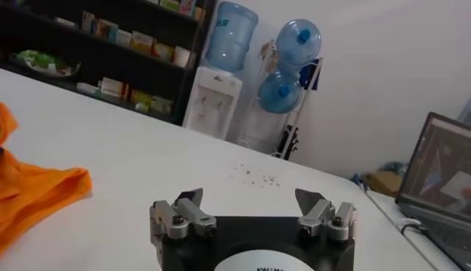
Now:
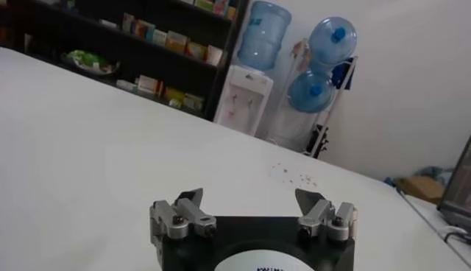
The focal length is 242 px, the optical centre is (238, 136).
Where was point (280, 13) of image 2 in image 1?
[247, 14]
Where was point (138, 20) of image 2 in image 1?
[100, 19]
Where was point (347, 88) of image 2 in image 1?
[314, 88]
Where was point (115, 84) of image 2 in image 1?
[75, 87]
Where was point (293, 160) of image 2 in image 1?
[258, 160]
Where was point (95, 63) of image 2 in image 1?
[50, 64]
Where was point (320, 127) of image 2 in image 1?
[290, 128]
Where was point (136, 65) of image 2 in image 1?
[98, 66]
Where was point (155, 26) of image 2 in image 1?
[118, 26]
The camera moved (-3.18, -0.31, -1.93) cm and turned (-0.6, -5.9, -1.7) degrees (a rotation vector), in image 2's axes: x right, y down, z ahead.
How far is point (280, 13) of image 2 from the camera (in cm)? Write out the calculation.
In image 1: (247, 14)
Lens distortion: small
With the camera's turn undone = (247, 14) rotated by (0.6, 5.9, 1.7) degrees = (276, 10)
Parallax in x = 276 − 280 = -4 px, too small to triangulate
Estimated depth ≈ 143.8 cm
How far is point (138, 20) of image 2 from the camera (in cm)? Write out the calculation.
In image 1: (100, 19)
Lens distortion: small
With the camera's turn undone = (100, 19) rotated by (0.6, 5.9, 1.7) degrees = (134, 18)
Parallax in x = 134 − 138 = -4 px, too small to triangulate
Estimated depth ≈ 179.4 cm
